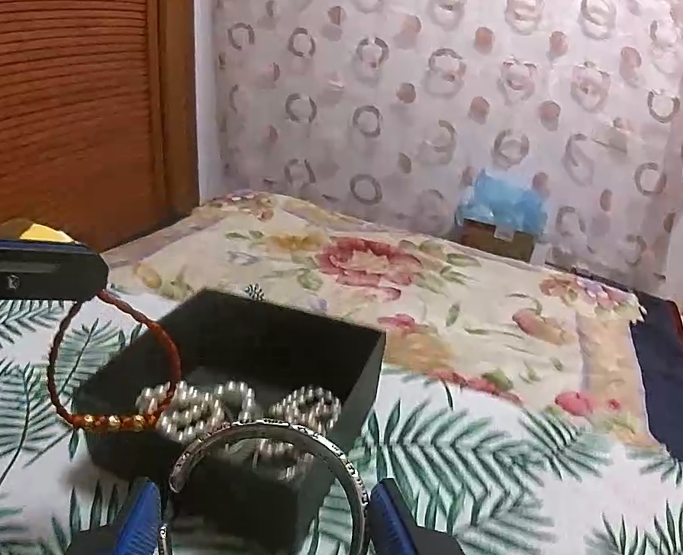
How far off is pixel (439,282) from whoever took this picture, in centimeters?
I'd estimate 116 cm.
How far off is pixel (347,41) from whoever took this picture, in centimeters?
I'd estimate 192 cm.
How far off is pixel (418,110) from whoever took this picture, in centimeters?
I'd estimate 196 cm.
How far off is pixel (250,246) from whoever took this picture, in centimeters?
I'd estimate 121 cm.
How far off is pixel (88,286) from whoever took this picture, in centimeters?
I'd estimate 15 cm.
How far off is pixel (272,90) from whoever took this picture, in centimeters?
I'd estimate 211 cm.
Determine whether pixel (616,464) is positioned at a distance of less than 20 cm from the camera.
no
